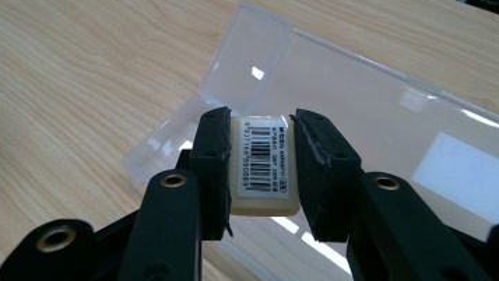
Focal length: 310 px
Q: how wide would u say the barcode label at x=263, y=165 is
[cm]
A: 1.5
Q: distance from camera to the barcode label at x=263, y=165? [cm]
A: 9.5
